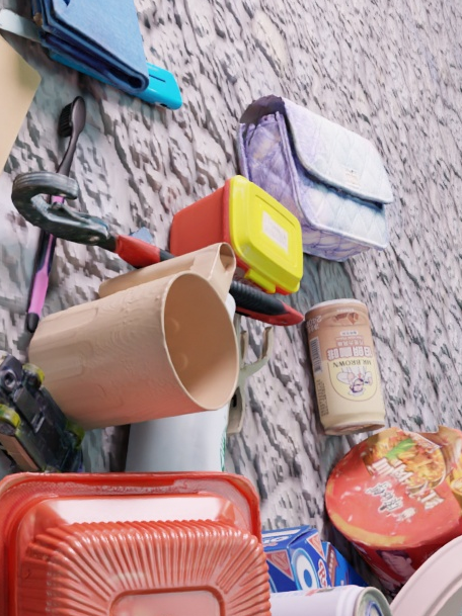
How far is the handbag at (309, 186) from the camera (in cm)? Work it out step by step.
Edges: (262, 97), (385, 249)
Actual size across the view ≈ 19.1 cm
Size in pixels = sqrt((385 - 262)^2 + (249 - 97)^2) = 196 px
Focal length ≈ 930 px
Depth = focal length * actual size / size in pixels = 930 * 19.1 / 196 = 90.6 cm
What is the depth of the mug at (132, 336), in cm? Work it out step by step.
Edges: (26, 353), (238, 352)
Actual size across the view ≈ 13.3 cm
Size in pixels = sqrt((238 - 26)^2 + (353 - 352)^2) = 212 px
Depth = focal length * actual size / size in pixels = 930 * 13.3 / 212 = 58.3 cm
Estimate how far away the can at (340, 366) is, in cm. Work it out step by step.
Edges: (333, 299), (355, 433)
Actual size across the view ≈ 12.3 cm
Size in pixels = sqrt((355 - 333)^2 + (433 - 299)^2) = 136 px
Depth = focal length * actual size / size in pixels = 930 * 12.3 / 136 = 84.1 cm
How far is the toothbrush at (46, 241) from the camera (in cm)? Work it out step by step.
Edges: (77, 96), (25, 328)
Actual size across the view ≈ 16.1 cm
Size in pixels = sqrt((77 - 25)^2 + (328 - 96)^2) = 238 px
Depth = focal length * actual size / size in pixels = 930 * 16.1 / 238 = 62.9 cm
